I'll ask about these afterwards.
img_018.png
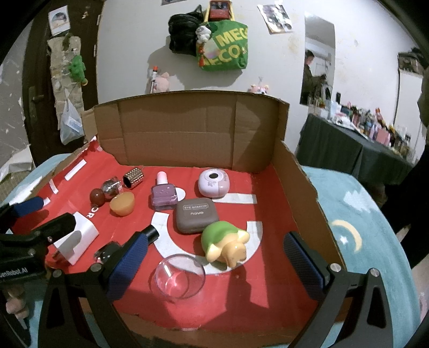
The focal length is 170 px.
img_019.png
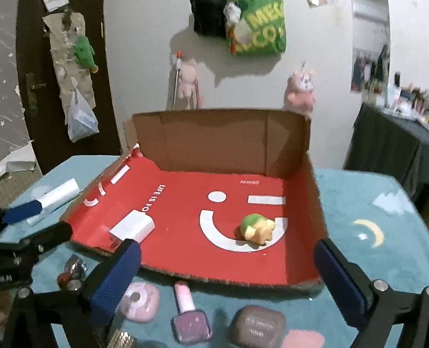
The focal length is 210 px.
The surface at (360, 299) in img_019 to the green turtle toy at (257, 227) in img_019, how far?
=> 211mm
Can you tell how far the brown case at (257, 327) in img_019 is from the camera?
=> 163mm
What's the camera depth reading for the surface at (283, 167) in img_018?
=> 211mm
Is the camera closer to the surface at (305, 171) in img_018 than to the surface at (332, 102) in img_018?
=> yes
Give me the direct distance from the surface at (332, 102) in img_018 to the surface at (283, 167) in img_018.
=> 1225mm
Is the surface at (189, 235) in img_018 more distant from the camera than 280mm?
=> no
